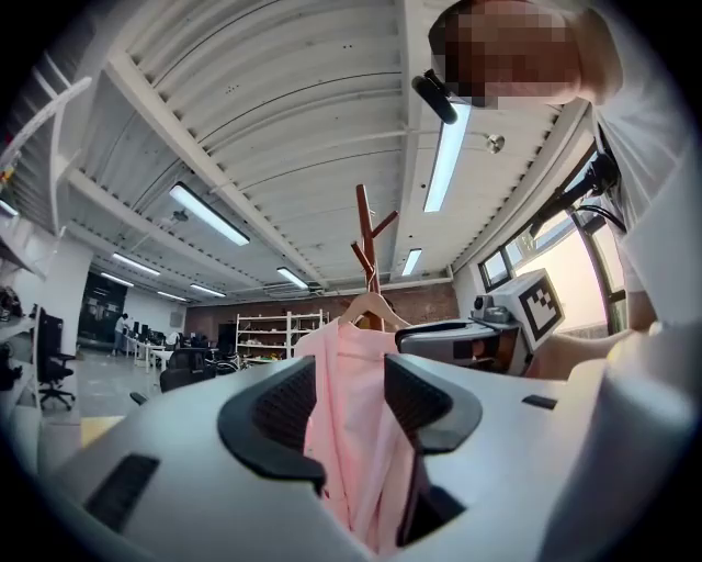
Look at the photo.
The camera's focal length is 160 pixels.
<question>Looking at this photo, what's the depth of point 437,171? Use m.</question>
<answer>1.254 m</answer>
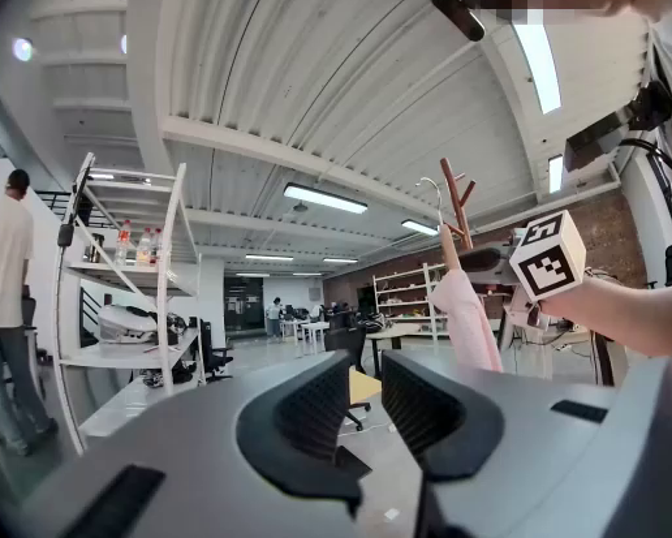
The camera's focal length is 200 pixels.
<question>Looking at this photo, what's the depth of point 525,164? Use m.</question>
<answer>1.949 m</answer>
